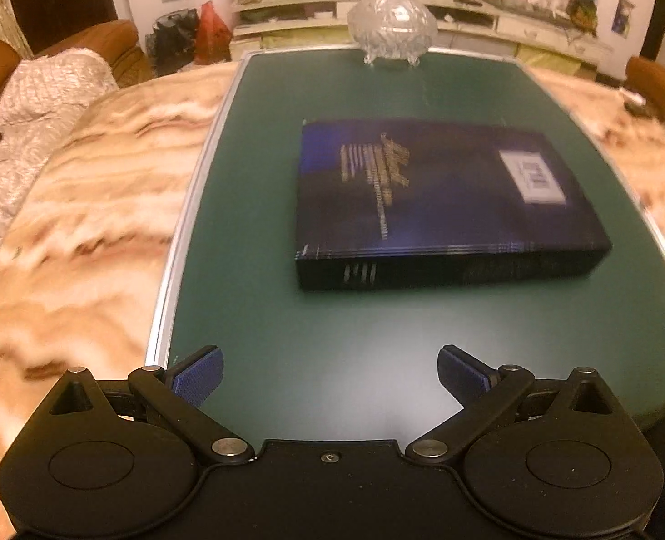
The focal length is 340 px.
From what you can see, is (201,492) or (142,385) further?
(142,385)

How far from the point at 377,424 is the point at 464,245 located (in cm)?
13.6

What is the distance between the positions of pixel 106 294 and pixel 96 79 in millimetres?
1051

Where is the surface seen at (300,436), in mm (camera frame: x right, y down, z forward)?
(-21, 110, 205)

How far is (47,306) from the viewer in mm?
272

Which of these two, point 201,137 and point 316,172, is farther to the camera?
point 201,137

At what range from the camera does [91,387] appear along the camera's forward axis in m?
0.07

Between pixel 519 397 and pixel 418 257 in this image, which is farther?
pixel 418 257

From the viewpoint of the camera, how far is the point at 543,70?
22.86 inches

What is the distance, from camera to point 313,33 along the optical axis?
4.863 feet

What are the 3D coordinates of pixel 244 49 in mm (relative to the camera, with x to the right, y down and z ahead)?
(-468, -1174, 1492)

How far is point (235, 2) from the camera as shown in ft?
4.39

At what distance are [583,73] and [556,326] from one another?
2.44 meters

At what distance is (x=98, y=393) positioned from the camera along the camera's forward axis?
70 mm

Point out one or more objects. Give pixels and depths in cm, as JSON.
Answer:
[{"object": "lidded crystal bowl", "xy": [391, 25], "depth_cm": 42.0}, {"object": "dark blue flat box", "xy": [434, 202], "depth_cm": 24.8}, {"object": "green board", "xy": [275, 329], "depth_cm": 24.8}]

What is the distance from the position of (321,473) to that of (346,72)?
553 millimetres

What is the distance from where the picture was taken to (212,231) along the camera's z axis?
30.1 cm

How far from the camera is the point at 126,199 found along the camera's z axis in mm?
353
